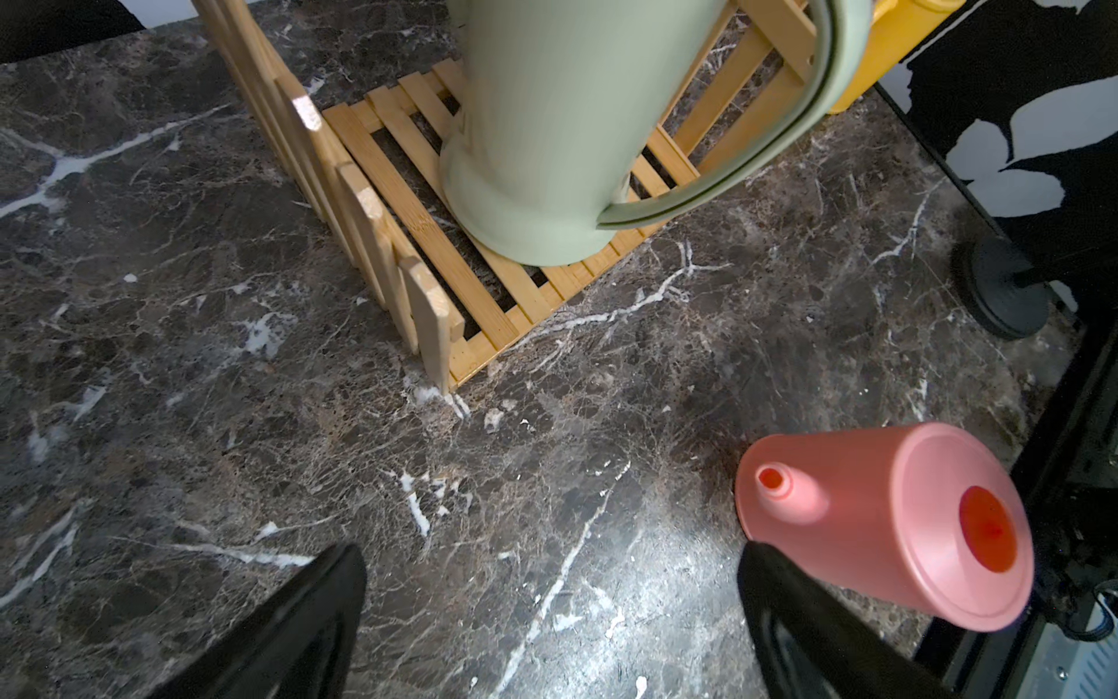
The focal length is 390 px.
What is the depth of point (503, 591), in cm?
25.1
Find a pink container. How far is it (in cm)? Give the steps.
Pixel: (891, 508)
Endpoints: (863, 592), (919, 425)
Span in the image = √((919 - 863)² + (592 - 425)²) = 176 px
Actual span ≈ 9.4 cm
Distance = focal length · actual span / span in the image = 390 · 9.4 / 176 = 20.8 cm
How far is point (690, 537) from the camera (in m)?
0.29
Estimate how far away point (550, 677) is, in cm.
24.4
